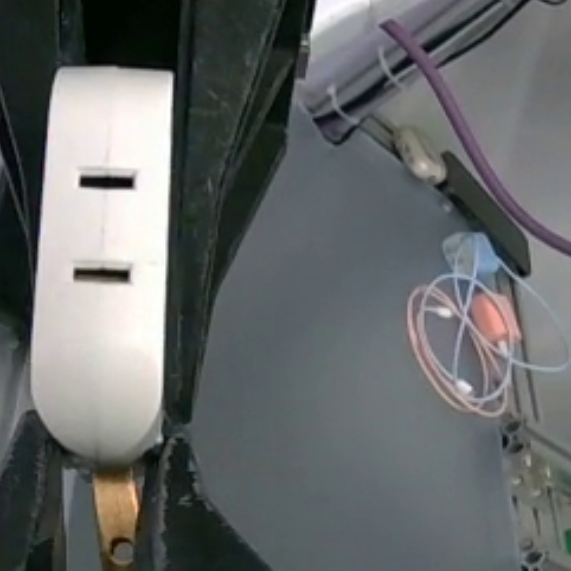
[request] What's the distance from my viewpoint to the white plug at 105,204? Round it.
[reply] About 12 cm.
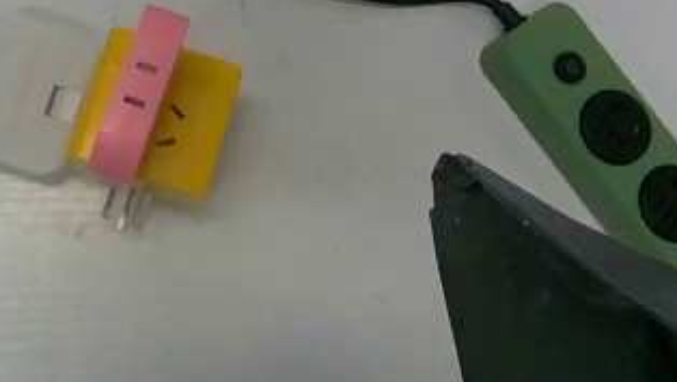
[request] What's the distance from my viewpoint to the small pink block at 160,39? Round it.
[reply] About 30 cm.
